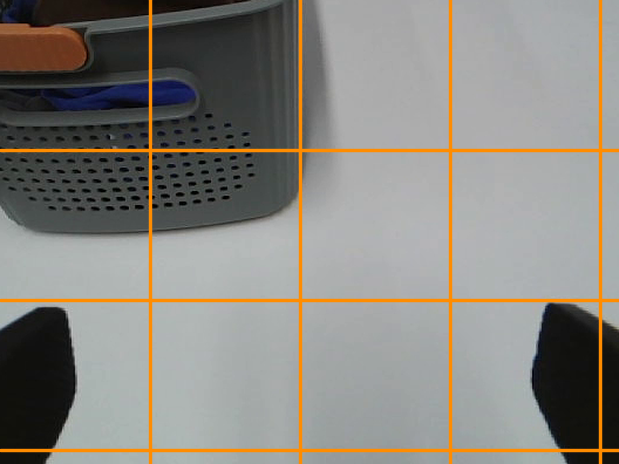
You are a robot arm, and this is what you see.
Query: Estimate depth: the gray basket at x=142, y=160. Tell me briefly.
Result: 407 millimetres, roughly.
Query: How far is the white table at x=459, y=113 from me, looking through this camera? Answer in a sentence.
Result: The camera is 534 millimetres from the white table at x=459, y=113.
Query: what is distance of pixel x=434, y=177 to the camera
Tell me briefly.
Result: Roughly 495 millimetres.
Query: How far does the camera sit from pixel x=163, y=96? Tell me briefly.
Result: Somewhere near 378 millimetres.
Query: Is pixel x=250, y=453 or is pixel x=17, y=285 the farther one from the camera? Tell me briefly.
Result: Pixel x=17, y=285, by depth.
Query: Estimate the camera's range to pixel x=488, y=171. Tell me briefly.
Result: Depth: 496 millimetres.
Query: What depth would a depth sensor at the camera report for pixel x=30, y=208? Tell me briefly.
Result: Roughly 442 millimetres.
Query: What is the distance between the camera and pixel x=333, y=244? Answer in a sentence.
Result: The depth is 461 millimetres.
